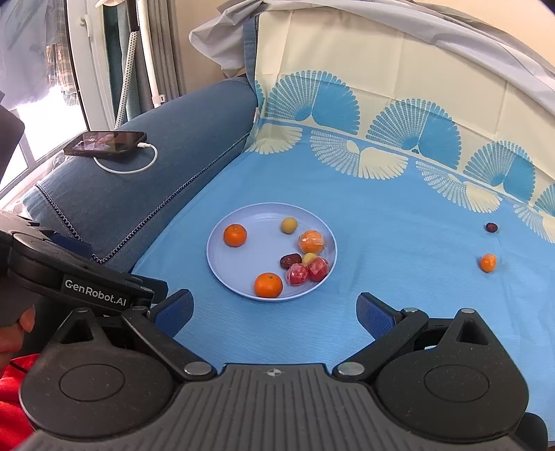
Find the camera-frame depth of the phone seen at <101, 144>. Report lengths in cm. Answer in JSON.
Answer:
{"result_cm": 35.0}
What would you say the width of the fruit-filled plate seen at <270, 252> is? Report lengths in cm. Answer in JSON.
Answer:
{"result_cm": 19.8}
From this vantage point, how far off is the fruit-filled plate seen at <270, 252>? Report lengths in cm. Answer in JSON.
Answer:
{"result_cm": 41.2}
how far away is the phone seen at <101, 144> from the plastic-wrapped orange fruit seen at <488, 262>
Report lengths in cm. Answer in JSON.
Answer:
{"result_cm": 72.2}
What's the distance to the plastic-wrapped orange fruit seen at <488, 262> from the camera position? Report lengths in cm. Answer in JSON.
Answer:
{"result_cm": 35.9}
